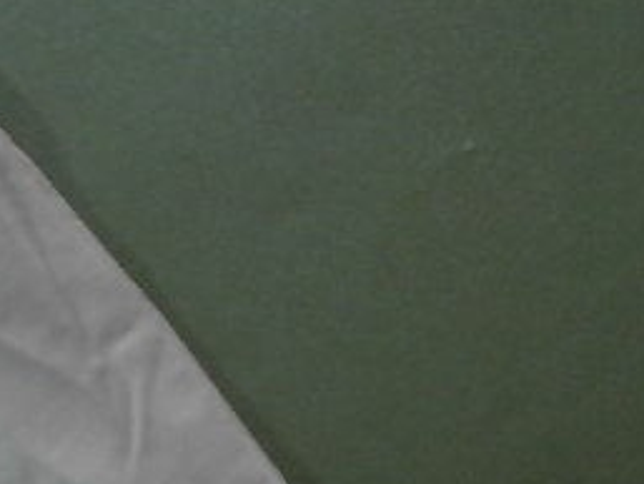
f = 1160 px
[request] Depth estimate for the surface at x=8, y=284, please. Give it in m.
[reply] 0.17 meters
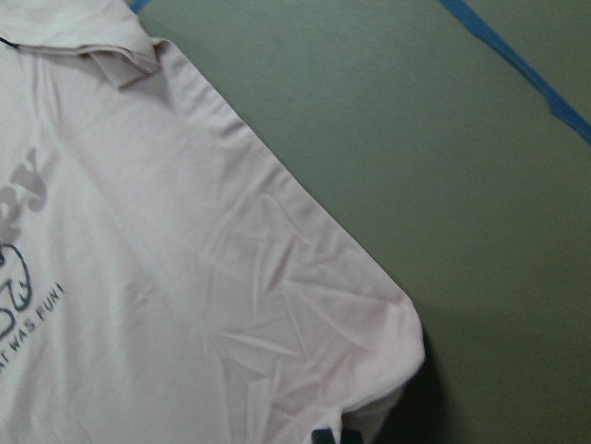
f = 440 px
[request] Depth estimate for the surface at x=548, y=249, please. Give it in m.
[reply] 0.24 meters
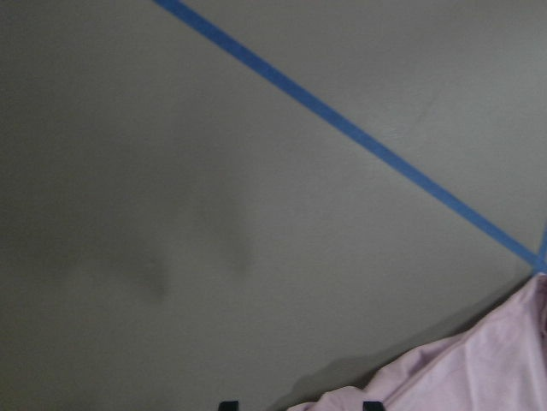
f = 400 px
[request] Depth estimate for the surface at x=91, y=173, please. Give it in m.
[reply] 0.21 meters
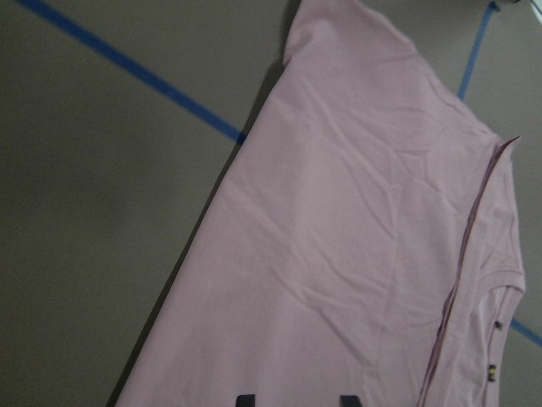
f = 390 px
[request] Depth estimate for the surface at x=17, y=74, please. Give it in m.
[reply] 0.24 meters
